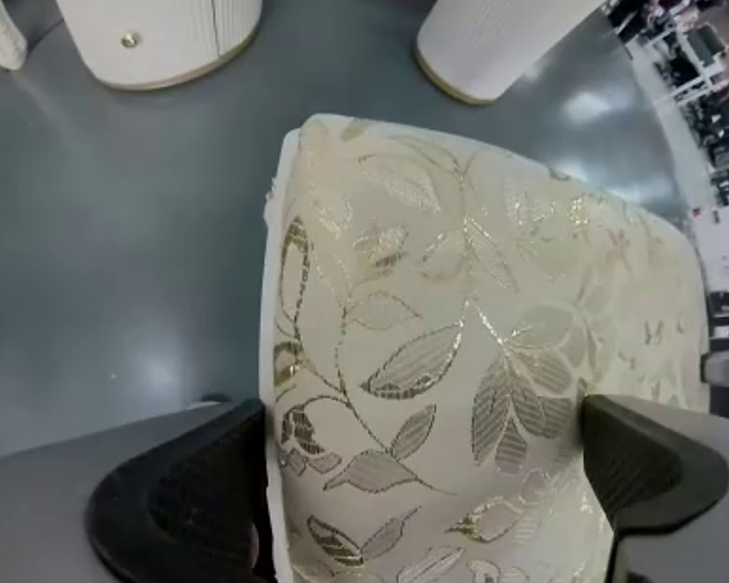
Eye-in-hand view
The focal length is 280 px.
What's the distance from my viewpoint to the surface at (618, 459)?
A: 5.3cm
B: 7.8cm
A
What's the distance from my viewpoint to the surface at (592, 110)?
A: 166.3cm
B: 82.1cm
B
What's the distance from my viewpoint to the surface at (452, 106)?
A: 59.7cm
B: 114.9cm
A
